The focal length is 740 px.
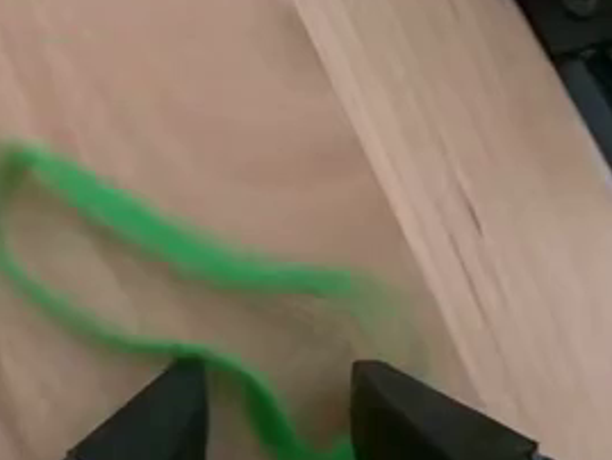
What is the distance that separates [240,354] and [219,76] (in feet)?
0.159

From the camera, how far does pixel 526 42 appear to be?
148 mm

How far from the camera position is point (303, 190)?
123mm

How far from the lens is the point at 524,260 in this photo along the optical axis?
12.9 centimetres

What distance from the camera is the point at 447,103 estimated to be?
0.138 m

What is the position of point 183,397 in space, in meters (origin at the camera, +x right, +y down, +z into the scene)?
(-0.015, 0.021, 0.089)

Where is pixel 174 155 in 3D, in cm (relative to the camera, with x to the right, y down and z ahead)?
(-2.2, -1.2, 12.0)

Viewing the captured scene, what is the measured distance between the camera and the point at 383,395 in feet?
0.305

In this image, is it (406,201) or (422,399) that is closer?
(422,399)

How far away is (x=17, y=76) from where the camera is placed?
0.118 meters

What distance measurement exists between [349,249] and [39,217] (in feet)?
0.162

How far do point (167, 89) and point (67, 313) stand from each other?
4.2 centimetres

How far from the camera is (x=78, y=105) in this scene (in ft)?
0.389

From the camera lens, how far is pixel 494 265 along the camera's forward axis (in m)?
0.127

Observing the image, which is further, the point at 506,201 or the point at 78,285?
the point at 506,201

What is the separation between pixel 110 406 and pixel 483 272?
0.212 feet

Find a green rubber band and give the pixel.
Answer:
[137, 272]
